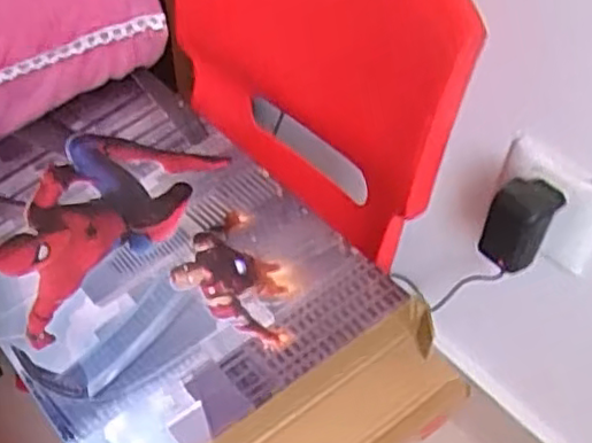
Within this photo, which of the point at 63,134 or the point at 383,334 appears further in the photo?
the point at 63,134

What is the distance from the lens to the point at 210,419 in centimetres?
47.3

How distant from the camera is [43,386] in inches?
19.17

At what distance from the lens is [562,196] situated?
579mm

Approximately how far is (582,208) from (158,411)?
34.0cm

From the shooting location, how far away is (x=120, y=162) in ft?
2.048

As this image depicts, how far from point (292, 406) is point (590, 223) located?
0.848ft

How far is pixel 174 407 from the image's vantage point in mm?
475

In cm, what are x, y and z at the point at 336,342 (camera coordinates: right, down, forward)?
(2.6, 8.4, 50.9)

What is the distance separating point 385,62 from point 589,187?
25.9cm

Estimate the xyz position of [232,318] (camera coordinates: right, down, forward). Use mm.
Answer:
(-47, 71, 526)

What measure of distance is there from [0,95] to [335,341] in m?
0.356

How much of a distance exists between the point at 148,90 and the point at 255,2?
0.121 meters

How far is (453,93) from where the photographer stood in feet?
1.611

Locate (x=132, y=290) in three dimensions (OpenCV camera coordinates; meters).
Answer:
(-0.124, 0.052, 0.542)

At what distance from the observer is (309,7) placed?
70.1 centimetres

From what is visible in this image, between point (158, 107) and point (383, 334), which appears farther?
point (158, 107)

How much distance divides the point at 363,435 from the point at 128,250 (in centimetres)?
22.7

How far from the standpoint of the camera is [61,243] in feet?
1.884

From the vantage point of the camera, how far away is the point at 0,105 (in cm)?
63.0
